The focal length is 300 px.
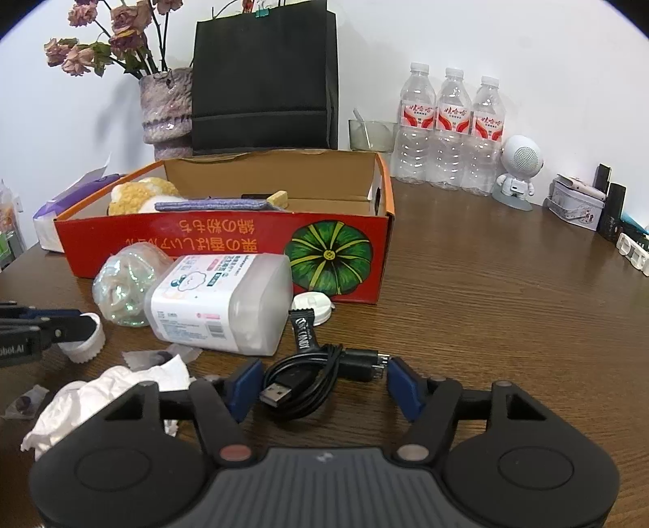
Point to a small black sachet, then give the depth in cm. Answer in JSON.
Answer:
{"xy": [302, 329], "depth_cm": 18.2}

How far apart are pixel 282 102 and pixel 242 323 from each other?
1.334 feet

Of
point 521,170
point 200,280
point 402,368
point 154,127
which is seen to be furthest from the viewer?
point 154,127

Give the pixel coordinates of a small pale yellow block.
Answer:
[278, 199]

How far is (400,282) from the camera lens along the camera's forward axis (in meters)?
0.245

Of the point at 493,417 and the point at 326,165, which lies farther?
the point at 326,165

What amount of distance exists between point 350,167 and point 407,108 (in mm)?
185

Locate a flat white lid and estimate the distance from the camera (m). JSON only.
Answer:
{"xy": [312, 305], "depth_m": 0.203}

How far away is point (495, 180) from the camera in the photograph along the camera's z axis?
46.3 cm

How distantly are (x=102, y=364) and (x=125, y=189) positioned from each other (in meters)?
0.165

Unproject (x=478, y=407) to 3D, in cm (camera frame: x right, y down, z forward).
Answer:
(4.8, 3.6, 8.1)

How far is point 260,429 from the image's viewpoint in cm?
13.4

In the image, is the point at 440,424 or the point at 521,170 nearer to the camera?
the point at 440,424

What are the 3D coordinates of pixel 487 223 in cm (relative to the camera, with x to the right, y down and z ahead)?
(22.5, -9.5, 36.7)

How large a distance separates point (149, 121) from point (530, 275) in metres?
0.660

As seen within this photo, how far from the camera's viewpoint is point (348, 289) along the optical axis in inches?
8.32

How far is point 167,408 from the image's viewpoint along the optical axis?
0.079 m

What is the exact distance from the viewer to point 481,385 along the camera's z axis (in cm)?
15.9

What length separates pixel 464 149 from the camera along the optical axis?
0.441 meters

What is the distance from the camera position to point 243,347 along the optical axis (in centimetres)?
16.3

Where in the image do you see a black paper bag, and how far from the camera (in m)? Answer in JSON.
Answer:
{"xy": [264, 77], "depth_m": 0.390}

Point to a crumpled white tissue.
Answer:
[118,390]

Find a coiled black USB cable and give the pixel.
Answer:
(312, 382)
